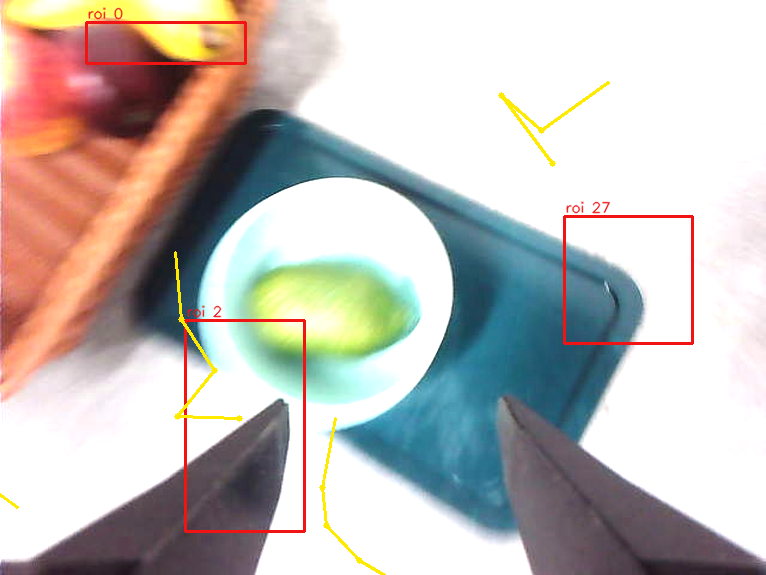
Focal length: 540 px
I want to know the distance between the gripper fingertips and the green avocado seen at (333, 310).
14.3 cm

